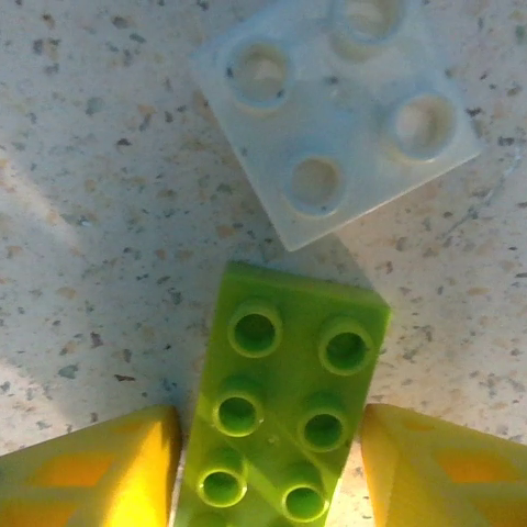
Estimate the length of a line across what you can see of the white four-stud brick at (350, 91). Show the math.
Physical span ~ 3.1 cm
Opposite edges: (234, 152), (437, 47)
Span in the image = sqrt((437 - 234)**2 + (152 - 47)**2) = 229 px
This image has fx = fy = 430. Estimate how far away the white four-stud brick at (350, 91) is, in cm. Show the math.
Distance = focal length * physical span / span in the image = 430 * 3.1 / 229 = 5.8 cm
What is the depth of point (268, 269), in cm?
8.3
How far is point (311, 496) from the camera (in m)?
0.083
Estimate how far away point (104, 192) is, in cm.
8.2
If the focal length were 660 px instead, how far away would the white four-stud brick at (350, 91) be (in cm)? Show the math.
Distance = focal length * physical span / span in the image = 660 * 3.1 / 229 = 8.9 cm
